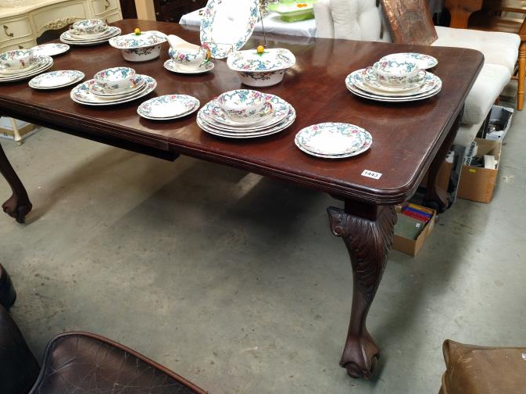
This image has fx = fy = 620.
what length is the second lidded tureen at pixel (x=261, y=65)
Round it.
It's 0.2 metres long.

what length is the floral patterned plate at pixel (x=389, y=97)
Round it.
It's 0.3 metres long.

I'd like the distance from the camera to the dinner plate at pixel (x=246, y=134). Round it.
About 1.7 metres.

